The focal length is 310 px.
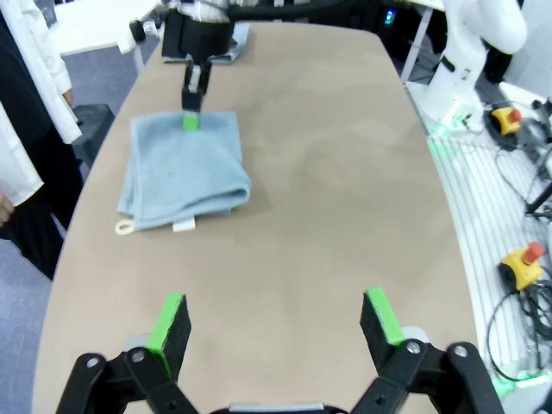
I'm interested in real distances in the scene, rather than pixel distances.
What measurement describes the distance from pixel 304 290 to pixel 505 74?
300.6 cm

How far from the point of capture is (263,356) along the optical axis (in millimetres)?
334

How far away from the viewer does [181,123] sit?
45.5cm

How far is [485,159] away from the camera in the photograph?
724 millimetres

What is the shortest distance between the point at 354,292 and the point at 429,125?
0.60 m

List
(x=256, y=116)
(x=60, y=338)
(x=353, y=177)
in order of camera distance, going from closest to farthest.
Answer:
(x=60, y=338)
(x=353, y=177)
(x=256, y=116)

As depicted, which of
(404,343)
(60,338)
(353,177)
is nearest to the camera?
(404,343)

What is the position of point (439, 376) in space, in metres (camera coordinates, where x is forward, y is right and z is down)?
(0.084, 0.055, 0.055)

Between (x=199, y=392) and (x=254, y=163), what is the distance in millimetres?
335

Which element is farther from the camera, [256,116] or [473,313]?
[256,116]

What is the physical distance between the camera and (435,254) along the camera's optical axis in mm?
414

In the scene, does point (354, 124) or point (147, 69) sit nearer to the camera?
point (354, 124)

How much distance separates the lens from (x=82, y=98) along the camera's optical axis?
1931 mm

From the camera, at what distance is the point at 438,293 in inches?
15.04

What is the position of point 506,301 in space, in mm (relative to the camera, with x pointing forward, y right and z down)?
(513, 490, 188)

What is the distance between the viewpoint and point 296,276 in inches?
15.33

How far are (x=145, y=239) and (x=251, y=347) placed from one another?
20.3 centimetres

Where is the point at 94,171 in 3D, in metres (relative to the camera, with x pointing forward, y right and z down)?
(0.467, -0.304, -0.070)

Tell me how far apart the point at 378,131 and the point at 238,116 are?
25.6cm

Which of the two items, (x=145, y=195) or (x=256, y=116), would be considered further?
(x=256, y=116)

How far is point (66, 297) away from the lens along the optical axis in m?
0.35

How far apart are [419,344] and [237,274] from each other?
1.020 feet

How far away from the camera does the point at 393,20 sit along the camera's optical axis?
1.69 meters
